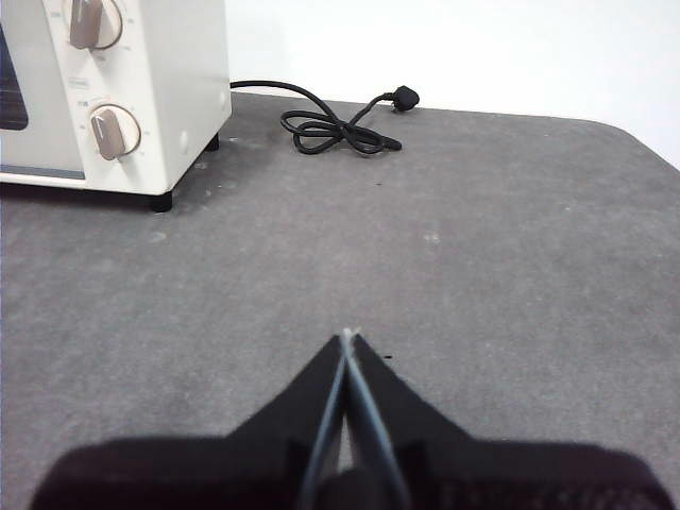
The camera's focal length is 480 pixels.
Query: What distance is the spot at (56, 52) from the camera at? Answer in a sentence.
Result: The camera sees the spot at (56, 52) at a depth of 0.322 m.
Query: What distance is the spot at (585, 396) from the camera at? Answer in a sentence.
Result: The camera sees the spot at (585, 396) at a depth of 0.280 m.
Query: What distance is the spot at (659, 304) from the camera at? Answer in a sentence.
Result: The camera sees the spot at (659, 304) at a depth of 0.362 m.
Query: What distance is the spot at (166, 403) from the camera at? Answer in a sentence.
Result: The camera sees the spot at (166, 403) at a depth of 0.253 m.
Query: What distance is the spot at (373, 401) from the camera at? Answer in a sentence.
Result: The camera sees the spot at (373, 401) at a depth of 0.091 m.
